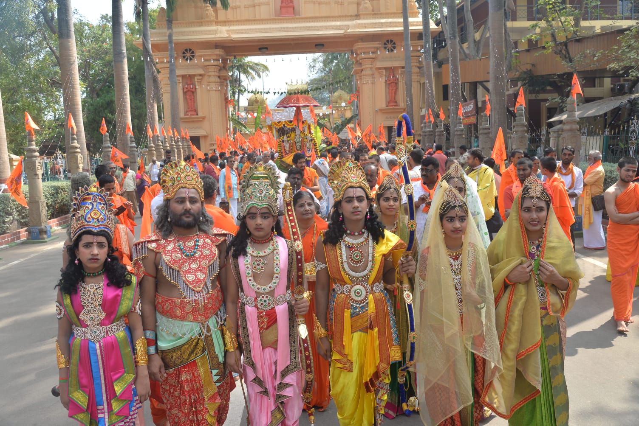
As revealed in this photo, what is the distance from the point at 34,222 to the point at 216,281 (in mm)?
10837

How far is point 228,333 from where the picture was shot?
3.24 metres

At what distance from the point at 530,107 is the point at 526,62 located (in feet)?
17.2

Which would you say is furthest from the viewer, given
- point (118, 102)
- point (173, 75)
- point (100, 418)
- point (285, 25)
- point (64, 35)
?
point (285, 25)

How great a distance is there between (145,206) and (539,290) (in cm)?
375

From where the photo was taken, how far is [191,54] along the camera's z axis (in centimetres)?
3228

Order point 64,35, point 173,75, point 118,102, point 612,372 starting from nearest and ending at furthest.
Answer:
point 612,372 < point 64,35 < point 118,102 < point 173,75

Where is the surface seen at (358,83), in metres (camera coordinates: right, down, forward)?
(2.49, -8.19, 33.78)

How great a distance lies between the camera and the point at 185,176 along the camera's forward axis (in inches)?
130

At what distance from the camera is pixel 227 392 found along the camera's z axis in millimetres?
3373

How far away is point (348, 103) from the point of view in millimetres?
42781

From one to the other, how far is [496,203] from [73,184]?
5.62 meters

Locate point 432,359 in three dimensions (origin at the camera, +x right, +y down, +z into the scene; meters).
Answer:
(0.69, 0.90, 3.27)

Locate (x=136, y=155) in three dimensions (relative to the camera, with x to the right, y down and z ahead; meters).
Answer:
(-6.02, -1.91, 17.56)

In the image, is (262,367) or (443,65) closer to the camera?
(262,367)

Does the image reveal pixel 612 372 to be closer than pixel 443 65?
Yes

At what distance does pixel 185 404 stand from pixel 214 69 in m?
31.7

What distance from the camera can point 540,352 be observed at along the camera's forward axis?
3289mm

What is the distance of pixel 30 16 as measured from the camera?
2430 centimetres

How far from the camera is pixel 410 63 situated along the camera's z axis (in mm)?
24344

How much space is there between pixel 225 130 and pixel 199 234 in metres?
31.5

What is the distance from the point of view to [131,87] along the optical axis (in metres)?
37.9
